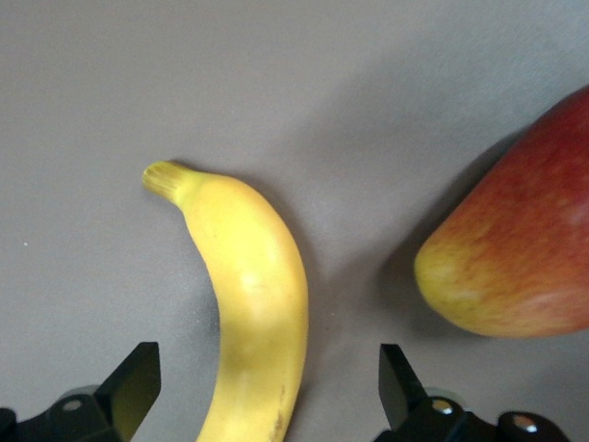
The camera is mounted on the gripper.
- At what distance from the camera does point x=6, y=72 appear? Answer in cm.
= 20.1
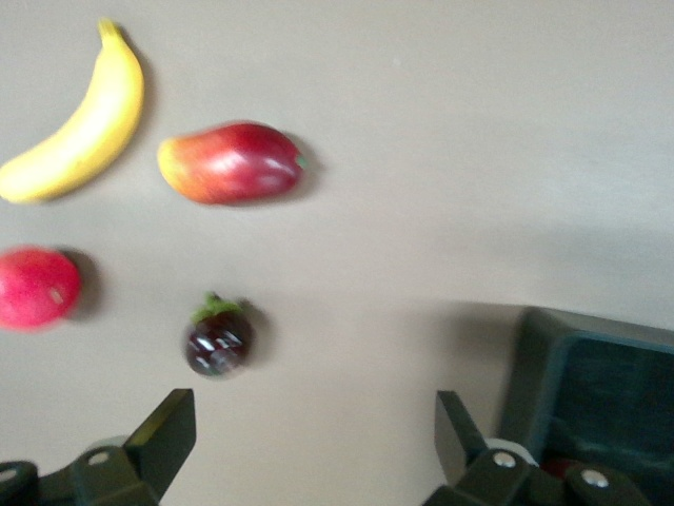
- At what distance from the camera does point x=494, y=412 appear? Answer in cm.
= 36.0
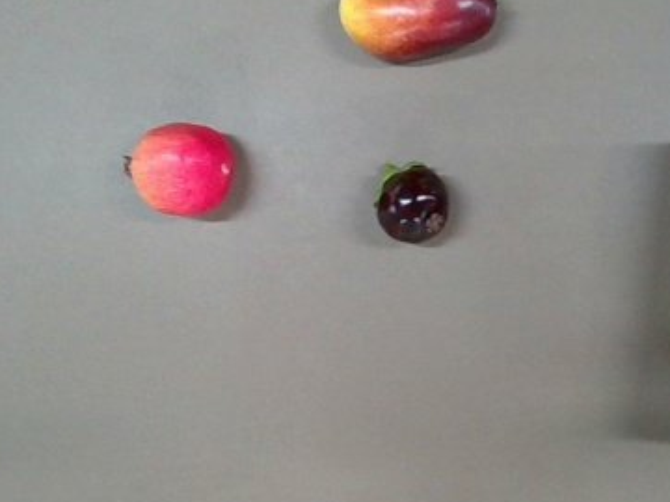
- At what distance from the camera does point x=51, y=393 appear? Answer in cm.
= 67.2
